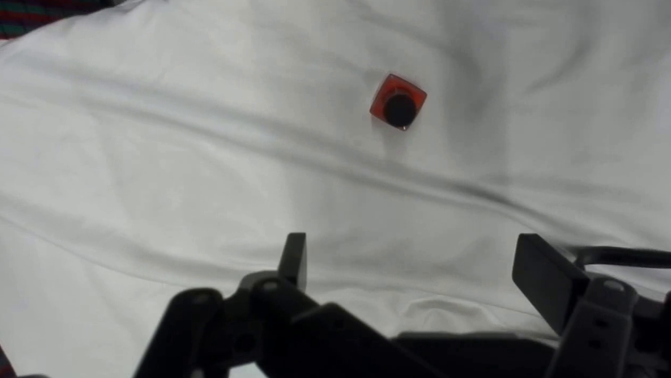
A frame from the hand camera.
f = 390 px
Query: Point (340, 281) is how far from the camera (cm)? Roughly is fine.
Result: 33 cm
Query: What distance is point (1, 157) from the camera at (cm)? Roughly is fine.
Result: 34 cm
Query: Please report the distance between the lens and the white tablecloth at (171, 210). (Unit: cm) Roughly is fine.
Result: 33 cm
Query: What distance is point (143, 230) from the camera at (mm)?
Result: 339 mm
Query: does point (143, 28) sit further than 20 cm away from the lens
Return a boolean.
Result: True
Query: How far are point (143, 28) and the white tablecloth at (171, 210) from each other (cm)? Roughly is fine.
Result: 14 cm
